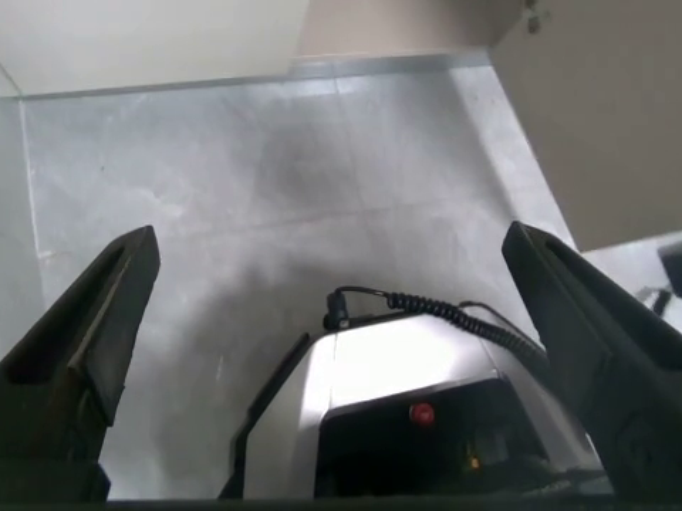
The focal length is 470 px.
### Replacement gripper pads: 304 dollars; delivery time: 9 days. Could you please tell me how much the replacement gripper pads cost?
304 dollars

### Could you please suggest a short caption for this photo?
Gripper view over a grey floor

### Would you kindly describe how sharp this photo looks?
The photo looks rather soft and slightly blurry, without much fine detail.

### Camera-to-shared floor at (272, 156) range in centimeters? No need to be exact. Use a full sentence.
Looking through the camera, the shared floor at (272, 156) is about 84 centimeters away.

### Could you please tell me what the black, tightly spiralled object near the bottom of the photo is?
It is a coiled black cable.

